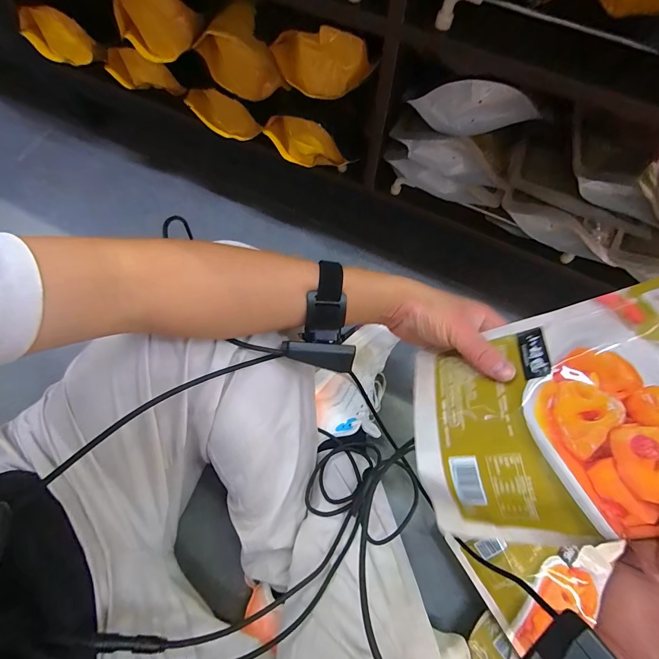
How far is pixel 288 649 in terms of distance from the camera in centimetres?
31.3

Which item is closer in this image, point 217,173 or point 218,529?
point 218,529

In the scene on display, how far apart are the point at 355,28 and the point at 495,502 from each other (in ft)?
1.473

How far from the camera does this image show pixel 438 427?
0.952 feet

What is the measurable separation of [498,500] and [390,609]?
0.656 ft

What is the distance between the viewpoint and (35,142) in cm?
72.1

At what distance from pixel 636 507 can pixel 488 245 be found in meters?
0.393

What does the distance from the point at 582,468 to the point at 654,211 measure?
1.067 ft

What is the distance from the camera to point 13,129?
28.90 inches

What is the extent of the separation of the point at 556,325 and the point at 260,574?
415mm

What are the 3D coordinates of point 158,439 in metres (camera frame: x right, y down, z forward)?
(-0.182, 0.117, 0.359)

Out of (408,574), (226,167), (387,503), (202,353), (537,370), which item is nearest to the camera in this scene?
(537,370)

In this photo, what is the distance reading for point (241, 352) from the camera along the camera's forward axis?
33.5cm

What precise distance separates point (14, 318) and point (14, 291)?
16mm

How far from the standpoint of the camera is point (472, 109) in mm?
379

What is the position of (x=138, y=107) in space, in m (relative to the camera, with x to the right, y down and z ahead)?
(-0.356, -0.413, 0.631)

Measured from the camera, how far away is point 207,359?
0.332 meters

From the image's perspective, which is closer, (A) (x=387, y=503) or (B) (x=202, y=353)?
(B) (x=202, y=353)

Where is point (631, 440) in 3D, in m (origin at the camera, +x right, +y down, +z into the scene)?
(0.197, 0.072, 0.221)

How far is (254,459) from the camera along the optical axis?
364 millimetres

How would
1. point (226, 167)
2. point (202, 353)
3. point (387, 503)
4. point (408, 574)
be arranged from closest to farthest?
point (202, 353) < point (408, 574) < point (387, 503) < point (226, 167)

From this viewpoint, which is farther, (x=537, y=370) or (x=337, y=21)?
(x=337, y=21)

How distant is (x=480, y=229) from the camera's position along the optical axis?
507 millimetres
